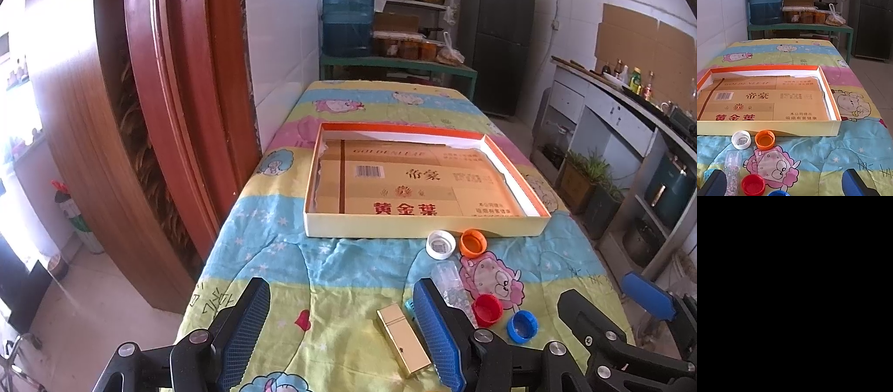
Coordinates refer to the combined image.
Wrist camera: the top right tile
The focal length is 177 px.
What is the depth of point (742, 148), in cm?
27.0
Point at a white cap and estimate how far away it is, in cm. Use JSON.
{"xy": [741, 139], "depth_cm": 27.9}
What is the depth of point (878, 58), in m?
2.134
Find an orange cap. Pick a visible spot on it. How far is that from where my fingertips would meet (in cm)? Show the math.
Where the fingertips would meet: pixel (787, 172), depth ≈ 12.9 cm
Orange cap: pixel (764, 139), depth ≈ 28.2 cm
Forward = object depth − fingertip depth = 28.2 − 12.9 = 15.3 cm
Right of the fingertips ≈ -3.4 cm
Down from the fingertips ≈ -1.2 cm
Straight-line distance = √(forward² + right² + down²) = √(15.3² + (-3.4)² + (-1.2)²) = 15.7 cm
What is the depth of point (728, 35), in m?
0.812
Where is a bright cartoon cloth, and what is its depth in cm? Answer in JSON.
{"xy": [844, 153], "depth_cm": 26.4}
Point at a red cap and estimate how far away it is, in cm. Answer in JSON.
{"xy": [753, 184], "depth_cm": 22.2}
